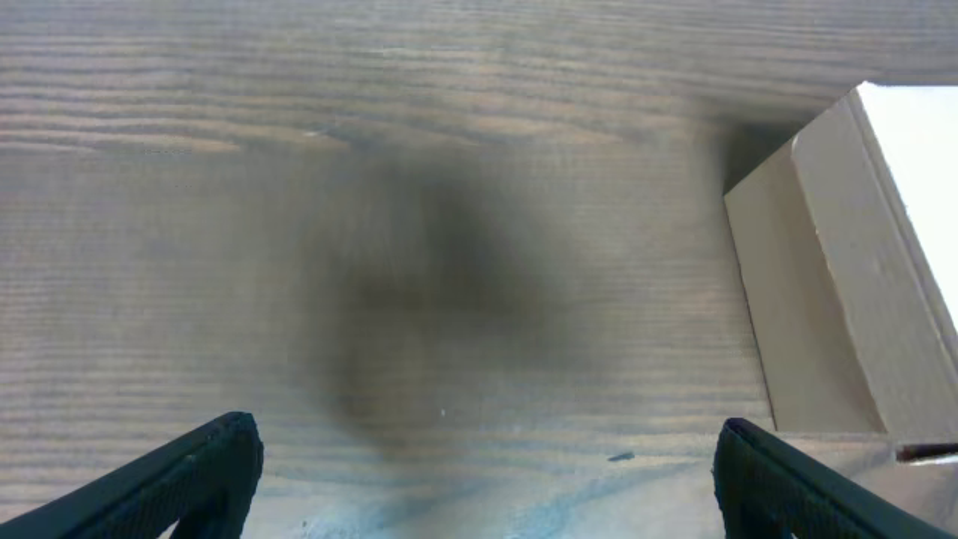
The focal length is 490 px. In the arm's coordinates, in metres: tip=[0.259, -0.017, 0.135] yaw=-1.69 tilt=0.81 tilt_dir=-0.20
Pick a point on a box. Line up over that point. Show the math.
Box: at (843, 210)
Spot straight below the gripper: (454, 445)
Gap right in the picture ≈ 0.155 m
Gap up in the picture ≈ 0.092 m
Picture right, in the arm's axes = (cos(yaw), sin(yaw)) = (cos(-1.69), sin(-1.69)) = (-0.119, -0.993)
Picture up, in the arm's axes = (-sin(yaw), cos(yaw)) = (0.993, -0.119)
Move = gap right × picture right + gap up × picture up = 0.155 × (-0.119, -0.993) + 0.092 × (0.993, -0.119) = (0.073, -0.165) m
Goal = tip + move = (0.259, -0.017) + (0.073, -0.165) = (0.332, -0.182) m
Distance to move = √(0.073² + (-0.165)²) = 0.180 m
Lined up before the move (within 0.02 m)? 0.180 ≥ 0.02, so no
